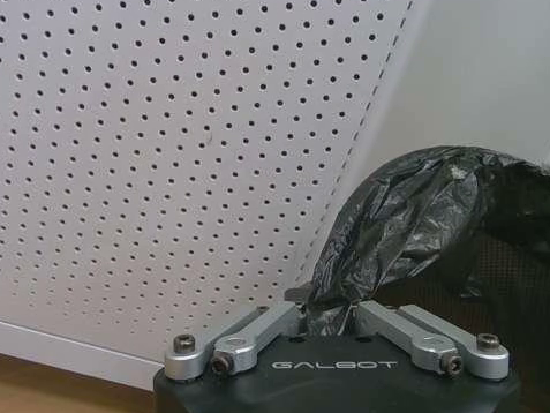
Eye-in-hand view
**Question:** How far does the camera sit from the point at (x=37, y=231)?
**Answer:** ~0.432 m

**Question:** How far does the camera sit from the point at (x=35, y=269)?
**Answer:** ~0.451 m

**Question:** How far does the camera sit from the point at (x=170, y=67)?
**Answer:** ~0.362 m

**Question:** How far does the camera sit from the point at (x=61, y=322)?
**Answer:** ~0.476 m

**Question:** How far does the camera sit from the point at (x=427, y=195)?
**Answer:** ~0.247 m

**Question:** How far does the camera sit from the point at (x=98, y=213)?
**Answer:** ~0.421 m

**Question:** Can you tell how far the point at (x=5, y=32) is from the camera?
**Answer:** ~0.358 m

